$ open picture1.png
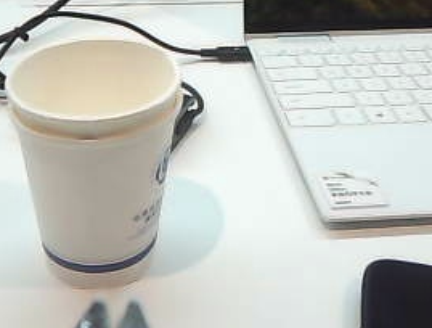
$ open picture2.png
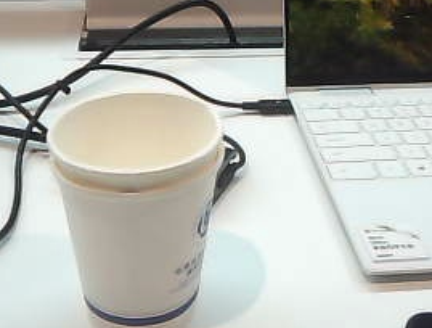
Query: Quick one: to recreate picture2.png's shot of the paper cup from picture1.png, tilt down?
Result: no
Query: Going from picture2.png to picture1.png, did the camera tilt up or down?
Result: down
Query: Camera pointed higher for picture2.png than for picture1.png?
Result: yes
